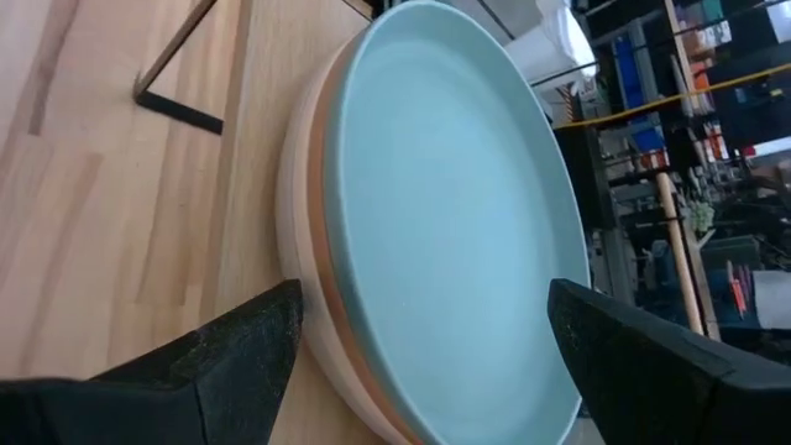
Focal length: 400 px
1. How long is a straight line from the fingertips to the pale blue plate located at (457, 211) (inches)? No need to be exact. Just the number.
3
